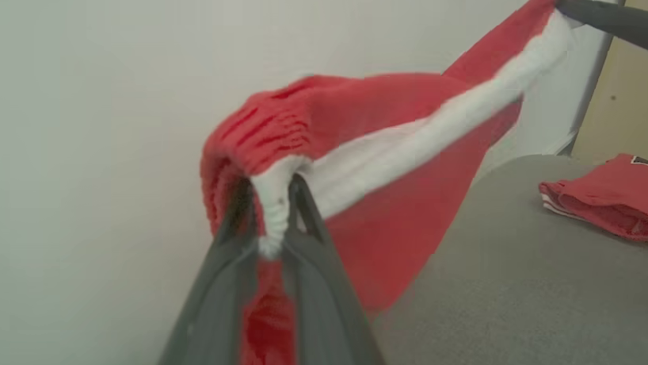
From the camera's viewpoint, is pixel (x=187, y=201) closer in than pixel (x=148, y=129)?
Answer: No.
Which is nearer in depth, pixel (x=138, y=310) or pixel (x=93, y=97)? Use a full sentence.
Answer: Of the two, pixel (x=138, y=310) and pixel (x=93, y=97), the one nearest the camera is pixel (x=93, y=97).
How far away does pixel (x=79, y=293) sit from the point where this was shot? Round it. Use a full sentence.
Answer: The distance between the lens and pixel (x=79, y=293) is 29 centimetres.
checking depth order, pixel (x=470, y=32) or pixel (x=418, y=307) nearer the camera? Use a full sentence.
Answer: Of pixel (x=470, y=32) and pixel (x=418, y=307), the camera is closer to pixel (x=418, y=307).
